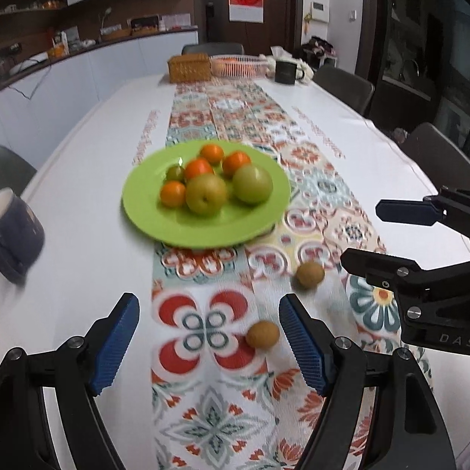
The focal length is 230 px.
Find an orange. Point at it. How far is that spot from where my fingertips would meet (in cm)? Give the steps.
Where the fingertips would meet: at (208, 297), depth ≈ 13.1 cm
Orange: at (173, 191), depth ≈ 26.6 cm
Ahead = object depth - fingertip depth = 26.6 - 13.1 = 13.5 cm
Right of the fingertips ≈ -4.2 cm
Down from the fingertips ≈ -8.7 cm
Straight-line distance = √(ahead² + right² + down²) = √(13.5² + (-4.2)² + (-8.7)²) = 16.6 cm
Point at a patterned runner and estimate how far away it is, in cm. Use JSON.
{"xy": [235, 406], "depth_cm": 15.1}
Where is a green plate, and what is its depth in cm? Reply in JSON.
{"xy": [237, 222], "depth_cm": 25.5}
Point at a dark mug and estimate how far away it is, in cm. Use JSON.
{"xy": [22, 246], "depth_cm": 21.9}
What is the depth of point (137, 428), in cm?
13.7
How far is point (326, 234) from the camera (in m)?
0.26
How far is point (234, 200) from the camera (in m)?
0.29
